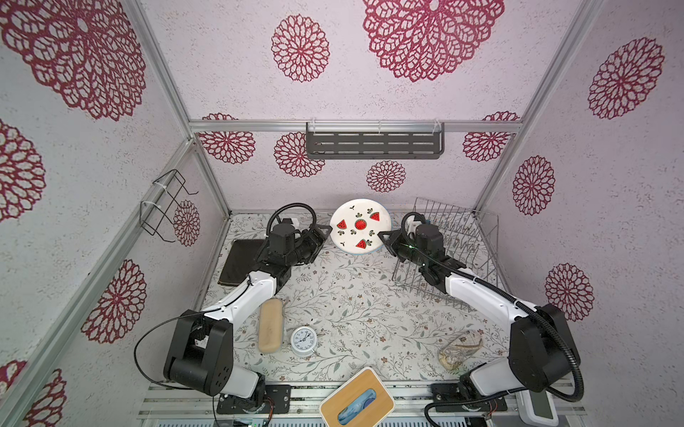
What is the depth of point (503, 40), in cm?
76.8
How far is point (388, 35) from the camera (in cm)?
75.3
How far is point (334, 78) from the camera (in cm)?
83.7
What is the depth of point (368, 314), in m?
0.924
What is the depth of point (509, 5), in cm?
70.8
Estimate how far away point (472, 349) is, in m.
0.822
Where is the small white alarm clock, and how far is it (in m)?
(304, 340), 0.829 m
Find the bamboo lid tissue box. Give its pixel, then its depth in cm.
(360, 399), 72.5 cm
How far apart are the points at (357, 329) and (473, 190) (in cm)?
81.3
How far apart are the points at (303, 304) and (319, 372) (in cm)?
23.2
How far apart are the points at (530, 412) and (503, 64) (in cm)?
100.3
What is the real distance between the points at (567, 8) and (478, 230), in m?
0.769
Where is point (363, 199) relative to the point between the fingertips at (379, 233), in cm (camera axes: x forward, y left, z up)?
3.5, 4.7, 11.4
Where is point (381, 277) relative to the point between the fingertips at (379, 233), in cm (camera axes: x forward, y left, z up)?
16.9, -3.0, -16.6
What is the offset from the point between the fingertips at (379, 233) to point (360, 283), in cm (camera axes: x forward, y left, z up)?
15.1, 5.1, -18.8
